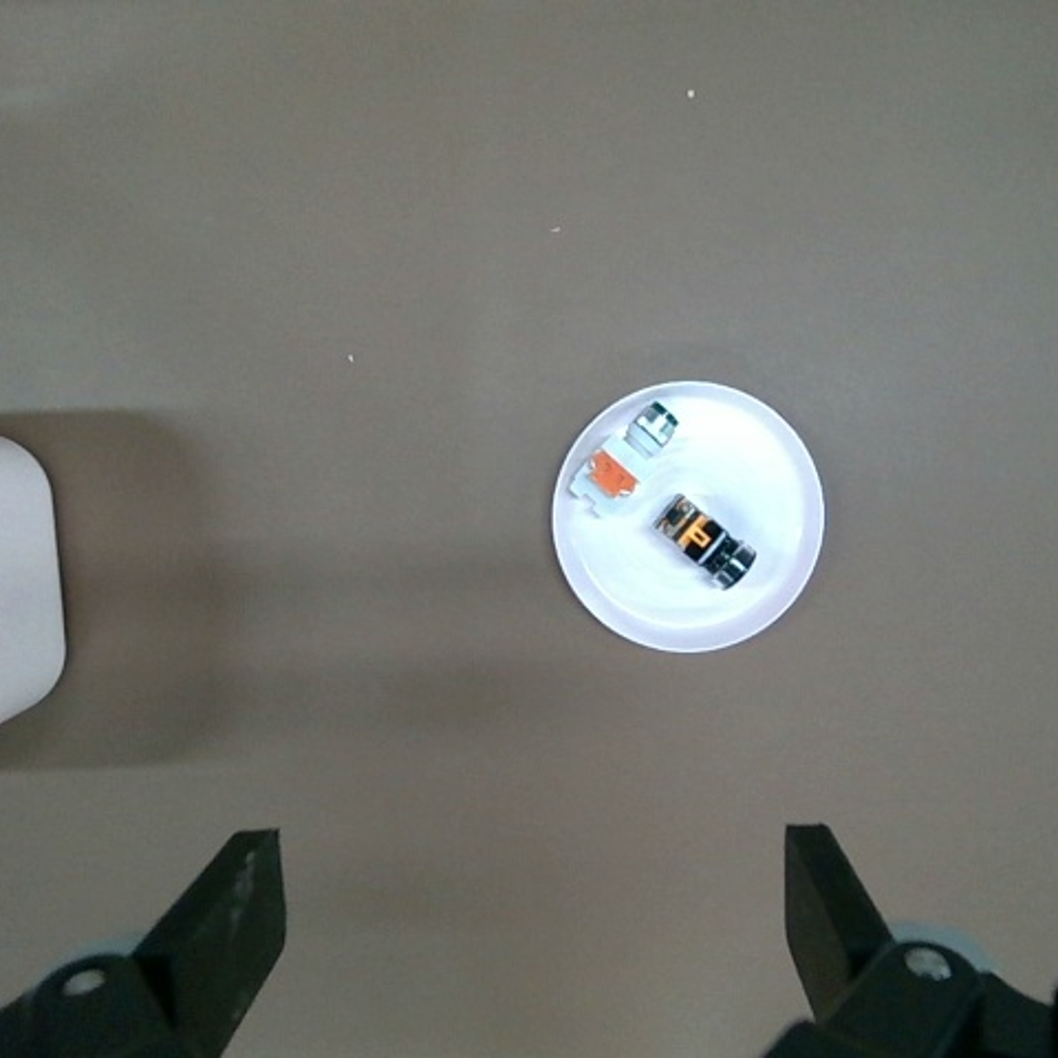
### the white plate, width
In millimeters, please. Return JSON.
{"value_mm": 184}

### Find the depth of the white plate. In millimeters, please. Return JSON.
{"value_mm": 591}

